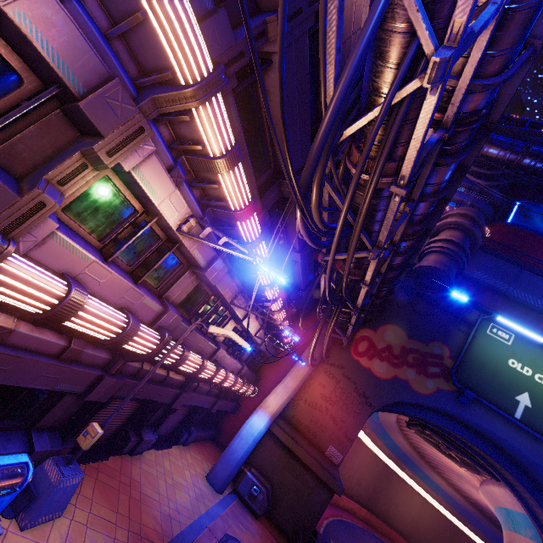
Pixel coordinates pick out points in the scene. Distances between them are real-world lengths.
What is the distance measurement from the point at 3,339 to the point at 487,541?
67.4 metres

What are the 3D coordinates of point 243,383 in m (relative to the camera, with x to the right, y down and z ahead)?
(-1.76, 6.93, 16.86)

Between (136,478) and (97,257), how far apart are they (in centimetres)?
924

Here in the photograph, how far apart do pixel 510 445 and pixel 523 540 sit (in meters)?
10.9

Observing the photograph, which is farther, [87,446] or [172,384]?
[172,384]

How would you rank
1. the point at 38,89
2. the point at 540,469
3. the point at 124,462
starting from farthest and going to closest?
1. the point at 540,469
2. the point at 124,462
3. the point at 38,89

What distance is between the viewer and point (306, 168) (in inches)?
174

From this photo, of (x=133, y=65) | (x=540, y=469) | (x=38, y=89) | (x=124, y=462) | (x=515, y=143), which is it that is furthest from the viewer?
(x=515, y=143)

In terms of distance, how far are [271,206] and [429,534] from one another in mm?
57973

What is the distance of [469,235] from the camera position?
19656 millimetres

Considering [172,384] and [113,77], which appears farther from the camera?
[172,384]

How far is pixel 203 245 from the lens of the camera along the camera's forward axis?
8188 mm

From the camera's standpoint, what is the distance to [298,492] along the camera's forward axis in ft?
52.4

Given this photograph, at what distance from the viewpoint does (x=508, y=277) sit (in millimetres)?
22078

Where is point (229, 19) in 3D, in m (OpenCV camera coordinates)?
(-0.86, -5.16, 5.57)

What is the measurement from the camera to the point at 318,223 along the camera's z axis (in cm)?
652

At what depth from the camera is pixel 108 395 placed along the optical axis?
8.05m

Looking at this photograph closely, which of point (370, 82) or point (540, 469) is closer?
point (370, 82)

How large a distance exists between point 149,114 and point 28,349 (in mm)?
5559

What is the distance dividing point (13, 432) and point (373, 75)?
37.7ft

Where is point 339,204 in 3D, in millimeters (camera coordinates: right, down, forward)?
(1900, -1853, 7555)

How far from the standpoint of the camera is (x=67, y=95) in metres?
4.09

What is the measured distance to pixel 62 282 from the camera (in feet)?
16.5
